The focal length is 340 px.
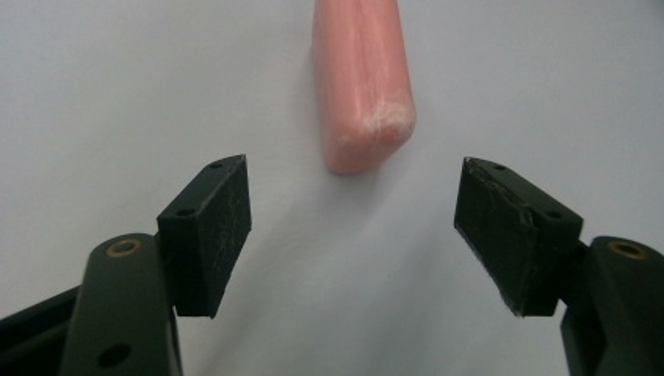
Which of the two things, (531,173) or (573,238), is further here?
(531,173)

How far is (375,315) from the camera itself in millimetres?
151

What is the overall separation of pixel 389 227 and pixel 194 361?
0.332ft

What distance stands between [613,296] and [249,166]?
13.8 cm

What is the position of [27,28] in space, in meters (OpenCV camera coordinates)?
(-0.148, -0.077, 0.164)

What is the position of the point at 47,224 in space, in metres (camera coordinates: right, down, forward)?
(-0.123, 0.016, 0.146)

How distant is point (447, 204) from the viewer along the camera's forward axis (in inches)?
6.58

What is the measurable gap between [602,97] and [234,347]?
0.764ft

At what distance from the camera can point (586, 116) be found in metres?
0.188

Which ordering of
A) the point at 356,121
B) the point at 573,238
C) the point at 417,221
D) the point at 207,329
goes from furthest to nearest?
the point at 417,221 > the point at 207,329 > the point at 356,121 > the point at 573,238

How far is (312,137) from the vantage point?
16.7cm

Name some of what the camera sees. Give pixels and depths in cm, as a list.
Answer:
- pink bar [362, 83]: 11.7 cm
- white sheet [118, 77]: 16.4 cm

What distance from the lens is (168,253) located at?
0.243 ft

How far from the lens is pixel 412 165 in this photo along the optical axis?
170 millimetres

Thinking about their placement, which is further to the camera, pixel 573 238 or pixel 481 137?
pixel 481 137

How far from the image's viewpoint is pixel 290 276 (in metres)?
0.151

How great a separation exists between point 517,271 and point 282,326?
101 mm

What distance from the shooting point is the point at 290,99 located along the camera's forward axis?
171 millimetres
